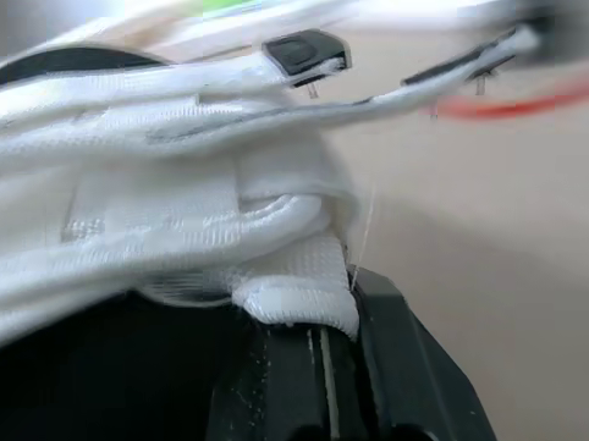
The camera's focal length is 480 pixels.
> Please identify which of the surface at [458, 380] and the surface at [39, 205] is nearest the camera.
surface at [458, 380]
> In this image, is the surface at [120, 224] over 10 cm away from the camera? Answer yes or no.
no
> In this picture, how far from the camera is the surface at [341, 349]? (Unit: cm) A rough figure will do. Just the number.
6
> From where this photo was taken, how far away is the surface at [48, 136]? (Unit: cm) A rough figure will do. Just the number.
8
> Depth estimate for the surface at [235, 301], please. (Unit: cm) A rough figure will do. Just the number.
7
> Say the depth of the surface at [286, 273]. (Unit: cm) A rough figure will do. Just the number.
7
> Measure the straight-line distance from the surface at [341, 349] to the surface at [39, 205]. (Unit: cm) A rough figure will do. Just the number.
6
